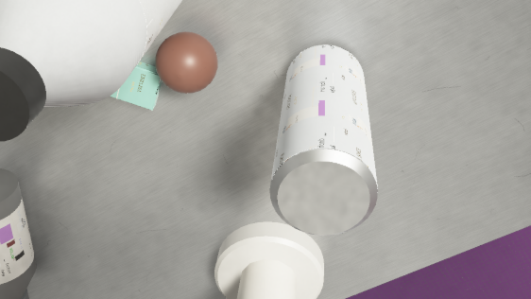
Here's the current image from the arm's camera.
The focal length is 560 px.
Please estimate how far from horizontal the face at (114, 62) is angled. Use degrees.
63°
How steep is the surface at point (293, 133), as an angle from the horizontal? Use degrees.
90°
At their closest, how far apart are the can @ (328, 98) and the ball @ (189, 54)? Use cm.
4.5 centimetres
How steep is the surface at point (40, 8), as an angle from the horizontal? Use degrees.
63°
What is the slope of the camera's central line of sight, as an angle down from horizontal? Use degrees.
56°
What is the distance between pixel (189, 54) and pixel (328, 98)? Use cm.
9.7 centimetres
